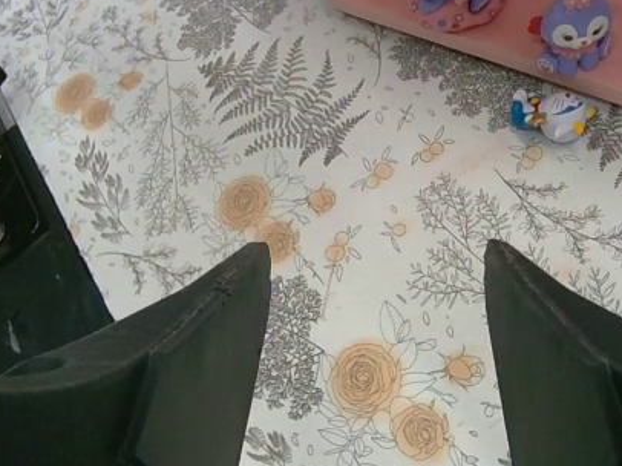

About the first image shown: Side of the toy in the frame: right.
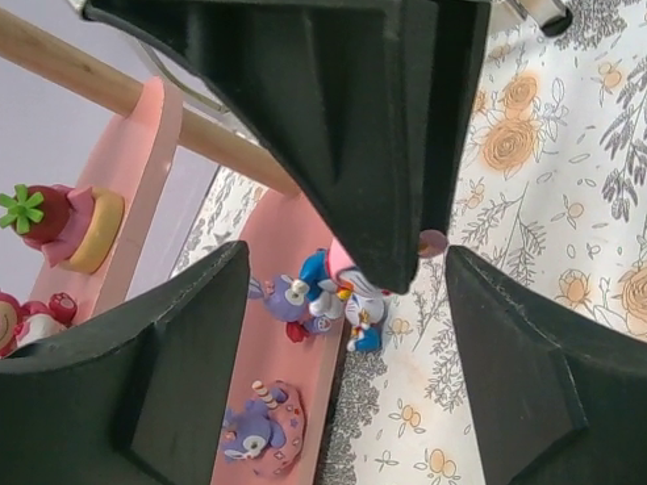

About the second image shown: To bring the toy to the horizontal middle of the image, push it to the right.
